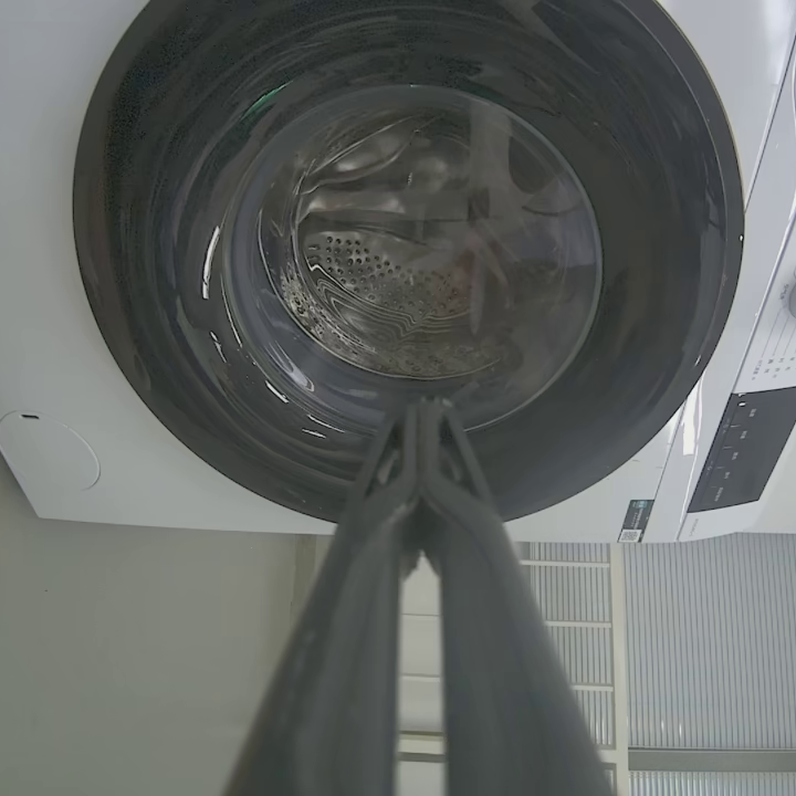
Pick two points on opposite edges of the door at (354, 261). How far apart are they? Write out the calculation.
Actual size ≈ 48.5 cm
Endpoints: (80, 261), (737, 261)
Size in pixels = 737 - 80 = 657 px
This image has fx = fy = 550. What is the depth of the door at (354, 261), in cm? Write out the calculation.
Distance from the camera = focal length * actual size / size in pixels = 550 * 48.5 / 657 = 40.6 cm
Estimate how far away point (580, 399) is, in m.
0.472
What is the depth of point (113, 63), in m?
0.334
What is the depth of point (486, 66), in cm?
34.8
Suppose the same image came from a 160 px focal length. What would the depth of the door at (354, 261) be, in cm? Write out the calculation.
Distance from the camera = focal length * actual size / size in pixels = 160 * 48.5 / 657 = 11.8 cm
